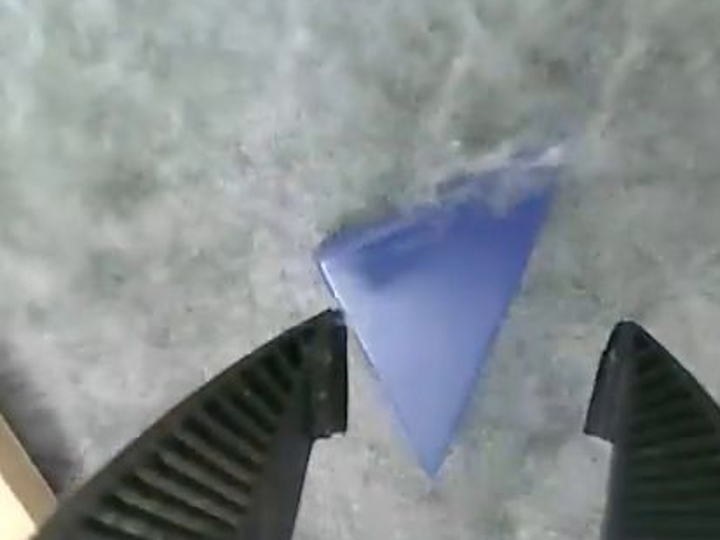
The z-distance from the camera to the spot at (67, 39) is 13.3 centimetres.
The range from the camera to the dark blue triangle at (443, 293) is 13.8 centimetres.
From where the picture was taken, the spot at (478, 117) is about 13.3 centimetres away.
The picture puts the spot at (464, 164) at a depth of 13.6 centimetres.
The spot at (576, 291) lies at roughly 14.2 centimetres from the camera.
The camera is separated from the spot at (344, 330) by 12.3 centimetres.
The spot at (267, 35) is at a depth of 13.1 centimetres.
